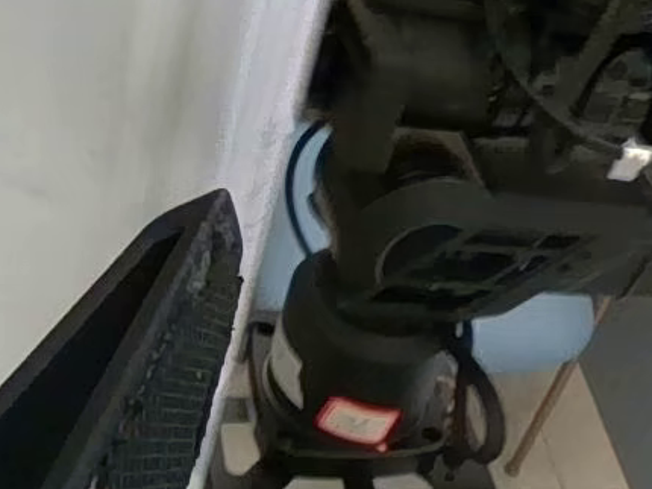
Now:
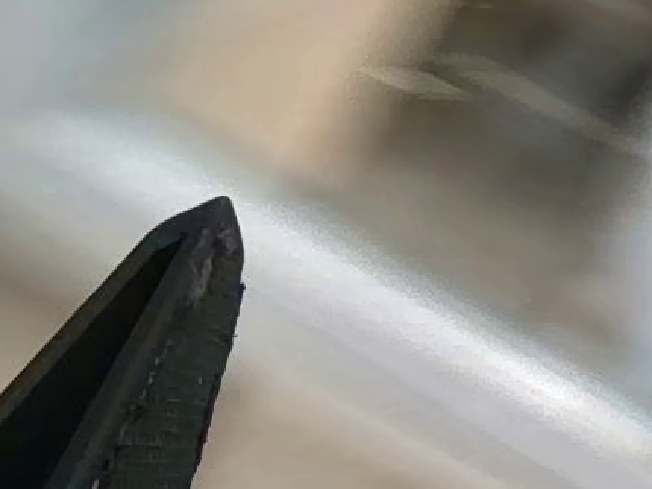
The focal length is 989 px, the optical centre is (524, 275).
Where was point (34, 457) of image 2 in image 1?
on the gripper
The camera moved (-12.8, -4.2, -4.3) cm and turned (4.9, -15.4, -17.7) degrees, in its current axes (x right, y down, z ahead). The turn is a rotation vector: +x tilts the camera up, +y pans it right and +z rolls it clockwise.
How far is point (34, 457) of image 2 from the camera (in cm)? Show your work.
Match in image 1: it moves with the camera, so can't triangulate
Depth by eye: about 8.3 cm
